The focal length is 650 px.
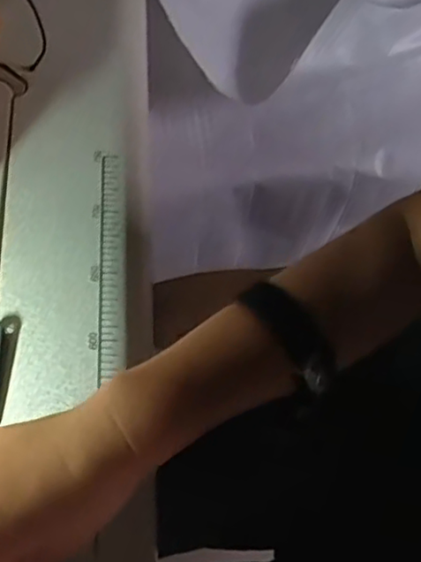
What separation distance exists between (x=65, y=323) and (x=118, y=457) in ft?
0.440

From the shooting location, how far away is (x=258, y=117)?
0.727m

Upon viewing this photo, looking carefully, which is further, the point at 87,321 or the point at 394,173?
the point at 394,173

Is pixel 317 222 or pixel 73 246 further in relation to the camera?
pixel 317 222

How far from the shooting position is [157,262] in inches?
31.62

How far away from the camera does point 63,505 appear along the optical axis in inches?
12.78

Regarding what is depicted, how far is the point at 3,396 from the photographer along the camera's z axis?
41.3 cm

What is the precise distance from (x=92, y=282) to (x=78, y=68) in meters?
0.211

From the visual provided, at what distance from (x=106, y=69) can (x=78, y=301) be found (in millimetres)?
235

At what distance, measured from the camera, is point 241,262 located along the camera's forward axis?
83.6 centimetres

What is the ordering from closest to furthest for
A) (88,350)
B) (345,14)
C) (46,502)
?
(46,502) < (88,350) < (345,14)

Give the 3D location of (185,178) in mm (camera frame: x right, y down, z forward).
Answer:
(-28, -113, 719)

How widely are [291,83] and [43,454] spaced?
1.720 feet

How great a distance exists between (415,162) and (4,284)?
538mm

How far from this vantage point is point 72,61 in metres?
0.548

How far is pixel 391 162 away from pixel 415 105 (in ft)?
0.233

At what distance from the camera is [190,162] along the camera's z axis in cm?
70.2

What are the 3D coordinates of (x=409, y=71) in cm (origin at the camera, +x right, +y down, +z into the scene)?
(22.9, -24.3, 77.4)

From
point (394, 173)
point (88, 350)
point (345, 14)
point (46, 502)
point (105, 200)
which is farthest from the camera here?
point (394, 173)

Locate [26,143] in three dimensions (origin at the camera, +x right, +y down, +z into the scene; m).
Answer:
(-0.147, -0.109, 0.507)

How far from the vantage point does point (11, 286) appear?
447mm

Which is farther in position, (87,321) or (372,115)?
(372,115)

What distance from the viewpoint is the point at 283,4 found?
798mm
